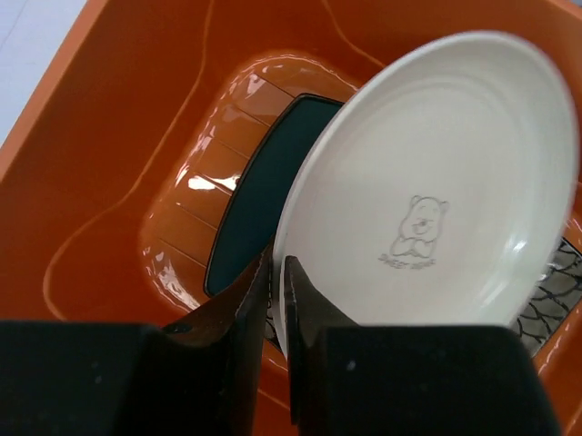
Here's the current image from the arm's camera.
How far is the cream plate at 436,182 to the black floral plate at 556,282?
153 millimetres.

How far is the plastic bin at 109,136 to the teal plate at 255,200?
104 millimetres.

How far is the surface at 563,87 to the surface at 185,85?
214 millimetres.

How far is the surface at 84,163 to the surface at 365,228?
151 millimetres.

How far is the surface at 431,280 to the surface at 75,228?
206 millimetres.

